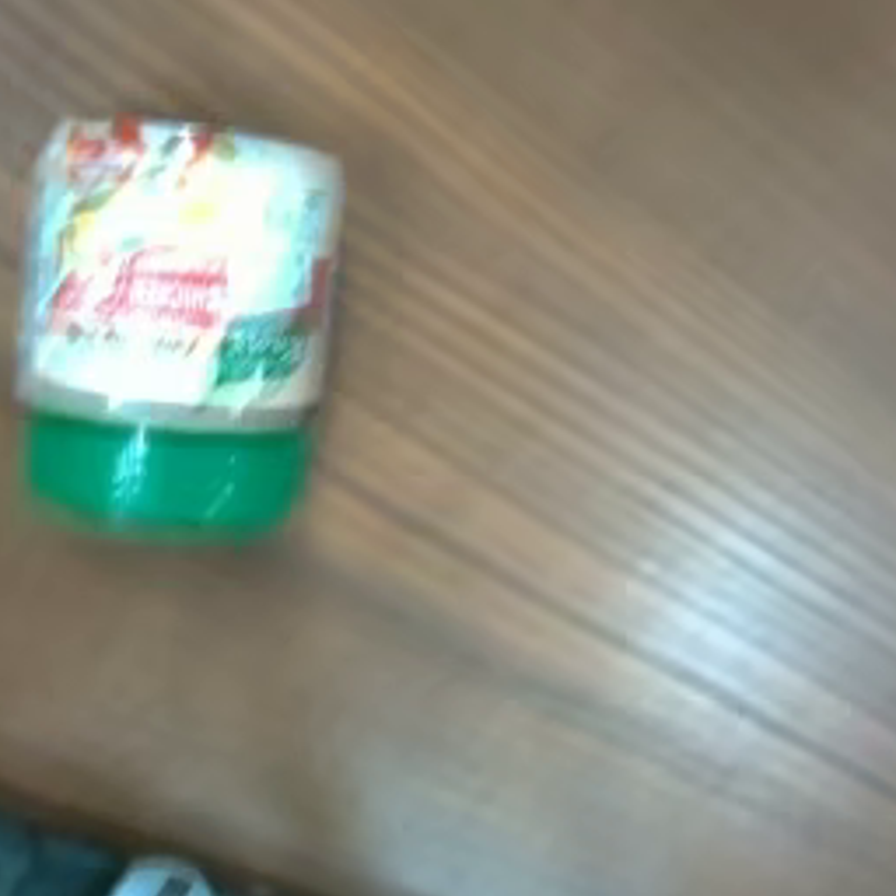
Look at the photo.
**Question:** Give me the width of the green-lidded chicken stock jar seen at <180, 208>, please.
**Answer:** Roughly 6.6 centimetres.

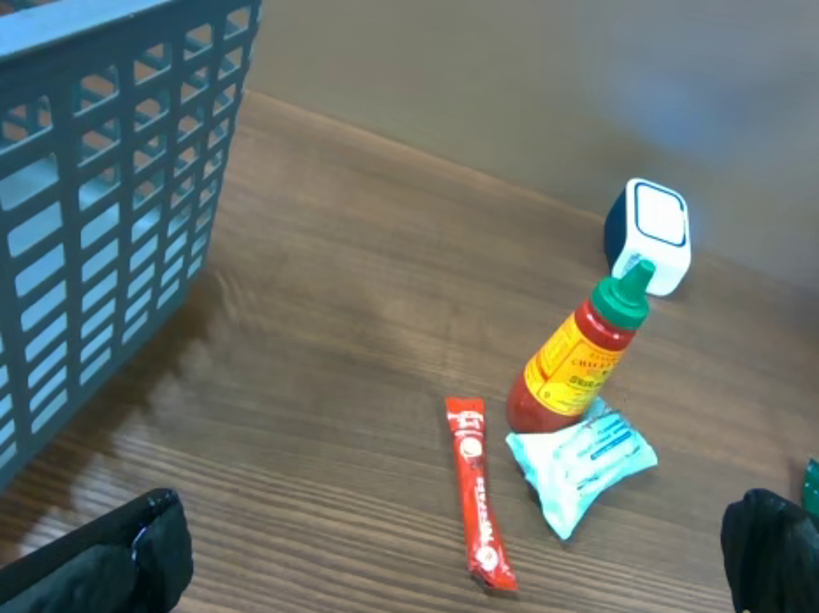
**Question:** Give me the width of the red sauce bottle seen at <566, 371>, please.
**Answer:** Roughly 4.9 centimetres.

